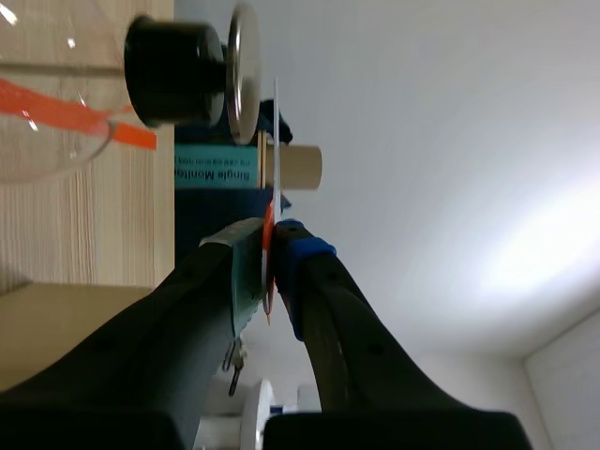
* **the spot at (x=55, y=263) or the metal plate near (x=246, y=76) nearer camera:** The metal plate near (x=246, y=76).
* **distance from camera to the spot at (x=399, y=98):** 98.1 centimetres.
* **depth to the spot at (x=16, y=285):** 22.6 centimetres.
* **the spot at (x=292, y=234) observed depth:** 11.3 centimetres.
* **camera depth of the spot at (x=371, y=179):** 121.8 centimetres.
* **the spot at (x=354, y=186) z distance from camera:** 124.2 centimetres.
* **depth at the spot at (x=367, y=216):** 136.1 centimetres.
